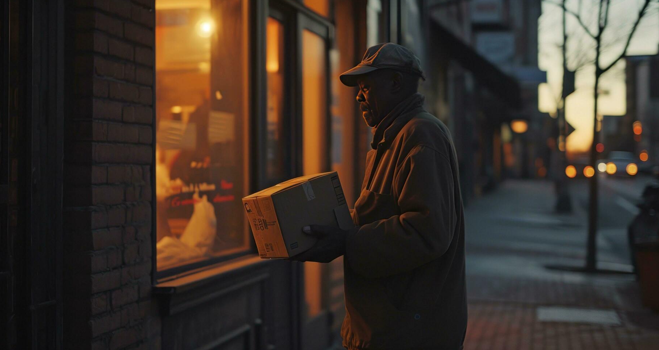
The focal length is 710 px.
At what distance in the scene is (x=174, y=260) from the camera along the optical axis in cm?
442

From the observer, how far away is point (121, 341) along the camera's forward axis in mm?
3546

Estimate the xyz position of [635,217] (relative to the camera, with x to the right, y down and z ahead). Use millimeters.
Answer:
(4748, 663, 10979)

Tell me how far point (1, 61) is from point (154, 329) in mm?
1694

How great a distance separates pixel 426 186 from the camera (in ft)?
7.64

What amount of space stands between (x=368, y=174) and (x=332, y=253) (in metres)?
0.40

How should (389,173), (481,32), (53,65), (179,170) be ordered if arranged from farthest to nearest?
(481,32), (179,170), (53,65), (389,173)

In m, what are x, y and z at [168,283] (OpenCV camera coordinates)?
(-0.91, 0.62, 4.01)

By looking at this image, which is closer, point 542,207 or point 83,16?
point 83,16

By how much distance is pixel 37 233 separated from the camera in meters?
3.07

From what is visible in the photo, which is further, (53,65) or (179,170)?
(179,170)

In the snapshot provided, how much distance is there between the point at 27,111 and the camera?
3.00 meters

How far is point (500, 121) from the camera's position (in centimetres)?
4371

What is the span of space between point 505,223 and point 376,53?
17.8m

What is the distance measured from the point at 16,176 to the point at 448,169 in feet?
5.98

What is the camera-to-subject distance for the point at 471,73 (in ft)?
78.6

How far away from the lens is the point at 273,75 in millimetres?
6100

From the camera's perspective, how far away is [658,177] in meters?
11.2

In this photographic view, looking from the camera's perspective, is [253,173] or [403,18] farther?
[403,18]

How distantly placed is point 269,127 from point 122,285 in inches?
105

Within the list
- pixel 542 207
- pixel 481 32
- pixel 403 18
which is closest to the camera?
pixel 403 18

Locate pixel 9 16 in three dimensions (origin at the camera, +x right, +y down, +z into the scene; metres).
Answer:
(-1.34, -0.66, 2.96)

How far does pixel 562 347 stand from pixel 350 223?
4775mm
